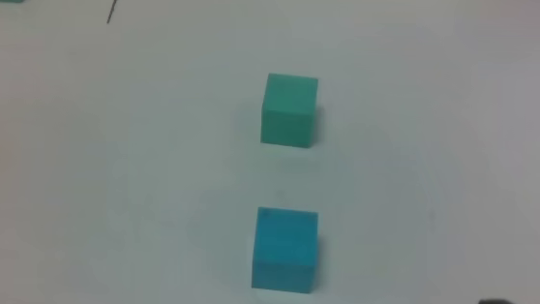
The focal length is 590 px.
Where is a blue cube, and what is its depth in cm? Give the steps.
Location: (285, 259)
Endpoints: (281, 289), (290, 211)
Size in pixels = sqrt((290 - 281)**2 + (289 - 211)**2) = 79 px
Real size ~ 5.4 cm
Depth = focal length * real size / size in pixels = 590 * 5.4 / 79 = 40.3 cm
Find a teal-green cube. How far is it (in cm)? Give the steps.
Location: (289, 105)
Endpoints: (285, 144), (293, 76)
Size in pixels = sqrt((293 - 285)**2 + (144 - 76)**2) = 68 px
Real size ~ 5.6 cm
Depth = focal length * real size / size in pixels = 590 * 5.6 / 68 = 48.6 cm
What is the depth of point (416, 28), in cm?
59.3
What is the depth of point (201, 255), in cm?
42.5
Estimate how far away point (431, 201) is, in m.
0.459
